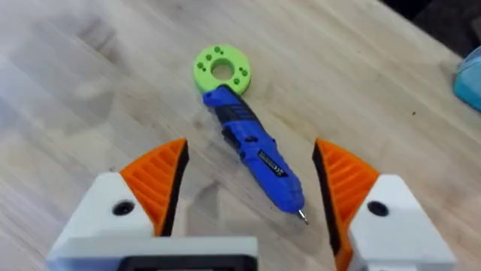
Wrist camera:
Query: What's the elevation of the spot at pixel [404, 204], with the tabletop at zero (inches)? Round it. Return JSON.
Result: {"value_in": 12}
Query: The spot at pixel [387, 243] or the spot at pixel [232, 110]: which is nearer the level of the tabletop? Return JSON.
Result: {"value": "spot at pixel [232, 110]"}
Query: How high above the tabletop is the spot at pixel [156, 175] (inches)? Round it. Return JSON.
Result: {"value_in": 11}
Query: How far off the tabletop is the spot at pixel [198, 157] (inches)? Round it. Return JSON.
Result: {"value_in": 0}
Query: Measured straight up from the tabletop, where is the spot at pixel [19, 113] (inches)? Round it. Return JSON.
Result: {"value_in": 0}
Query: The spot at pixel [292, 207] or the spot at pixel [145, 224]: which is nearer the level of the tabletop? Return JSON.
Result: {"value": "spot at pixel [292, 207]"}
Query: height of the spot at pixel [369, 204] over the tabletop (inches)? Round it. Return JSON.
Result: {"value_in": 12}
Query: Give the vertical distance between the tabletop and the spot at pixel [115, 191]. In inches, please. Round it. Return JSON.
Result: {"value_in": 11}
